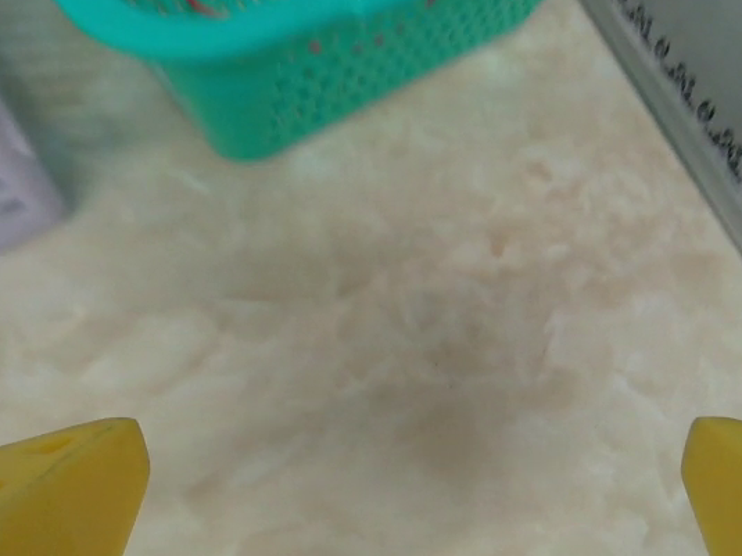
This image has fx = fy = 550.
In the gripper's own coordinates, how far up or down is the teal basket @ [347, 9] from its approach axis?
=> 6.5 cm up
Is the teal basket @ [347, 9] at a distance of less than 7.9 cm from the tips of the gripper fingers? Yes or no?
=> no
